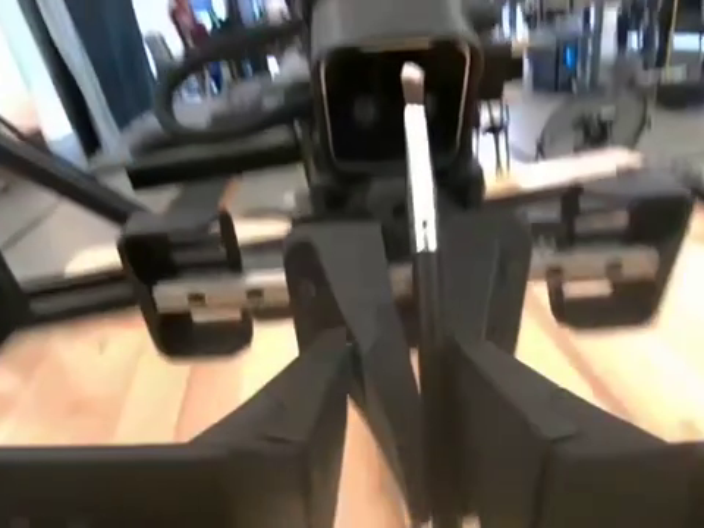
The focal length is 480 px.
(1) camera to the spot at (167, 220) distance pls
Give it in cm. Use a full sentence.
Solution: Along the camera's viewing axis, the spot at (167, 220) is 14.7 cm out.
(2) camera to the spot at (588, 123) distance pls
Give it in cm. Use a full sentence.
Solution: Along the camera's viewing axis, the spot at (588, 123) is 246.8 cm out.
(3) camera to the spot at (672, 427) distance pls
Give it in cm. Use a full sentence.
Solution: Along the camera's viewing axis, the spot at (672, 427) is 27.0 cm out.
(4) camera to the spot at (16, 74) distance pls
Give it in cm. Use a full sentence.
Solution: Along the camera's viewing axis, the spot at (16, 74) is 407.9 cm out.
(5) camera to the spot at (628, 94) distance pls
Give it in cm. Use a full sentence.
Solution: Along the camera's viewing axis, the spot at (628, 94) is 258.4 cm out.
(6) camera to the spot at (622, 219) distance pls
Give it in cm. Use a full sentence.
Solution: Along the camera's viewing axis, the spot at (622, 219) is 14.7 cm out.
